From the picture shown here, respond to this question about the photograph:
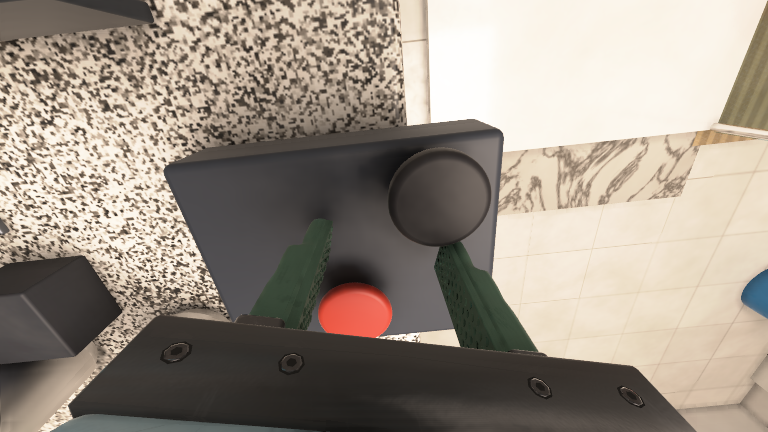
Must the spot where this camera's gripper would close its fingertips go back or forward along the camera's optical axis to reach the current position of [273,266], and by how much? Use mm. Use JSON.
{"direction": "forward", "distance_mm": 22}

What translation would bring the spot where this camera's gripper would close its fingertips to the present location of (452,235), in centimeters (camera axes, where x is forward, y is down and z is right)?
(-1.6, -0.6, 3.2)

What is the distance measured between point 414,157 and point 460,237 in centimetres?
4.5

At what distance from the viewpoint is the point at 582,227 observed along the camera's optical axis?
4.131ft

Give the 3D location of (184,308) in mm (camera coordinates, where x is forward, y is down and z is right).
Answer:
(247, 80, -173)

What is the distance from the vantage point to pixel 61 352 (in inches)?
7.98

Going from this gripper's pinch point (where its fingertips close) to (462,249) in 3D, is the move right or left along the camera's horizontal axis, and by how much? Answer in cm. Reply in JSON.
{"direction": "right", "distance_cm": 3.8}

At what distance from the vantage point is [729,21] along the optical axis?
896mm

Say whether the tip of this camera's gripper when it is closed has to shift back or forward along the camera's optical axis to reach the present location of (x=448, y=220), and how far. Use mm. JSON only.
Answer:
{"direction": "back", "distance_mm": 20}

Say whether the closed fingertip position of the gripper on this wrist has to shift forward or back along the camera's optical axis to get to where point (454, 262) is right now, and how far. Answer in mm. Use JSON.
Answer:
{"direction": "back", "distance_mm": 24}

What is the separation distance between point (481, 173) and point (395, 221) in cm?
4.3

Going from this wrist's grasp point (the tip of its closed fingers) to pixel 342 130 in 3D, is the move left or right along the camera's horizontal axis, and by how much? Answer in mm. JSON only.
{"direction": "left", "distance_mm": 28}

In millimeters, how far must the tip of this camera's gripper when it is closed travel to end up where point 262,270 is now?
81

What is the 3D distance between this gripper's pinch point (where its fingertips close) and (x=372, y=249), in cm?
2.1

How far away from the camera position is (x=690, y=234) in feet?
4.251

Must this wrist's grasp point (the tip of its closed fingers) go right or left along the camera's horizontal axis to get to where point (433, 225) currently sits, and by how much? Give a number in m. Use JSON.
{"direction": "right", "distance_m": 0.022}

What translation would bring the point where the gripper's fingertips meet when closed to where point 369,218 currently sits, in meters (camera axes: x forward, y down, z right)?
(0.010, -0.014, -0.009)

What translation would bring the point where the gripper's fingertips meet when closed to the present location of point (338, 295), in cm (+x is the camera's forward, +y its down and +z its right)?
(0.6, 2.9, -2.6)

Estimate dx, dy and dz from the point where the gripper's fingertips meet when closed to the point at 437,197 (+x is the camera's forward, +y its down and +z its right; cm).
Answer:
(-2.5, -2.4, 2.3)

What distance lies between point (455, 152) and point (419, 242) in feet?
0.148
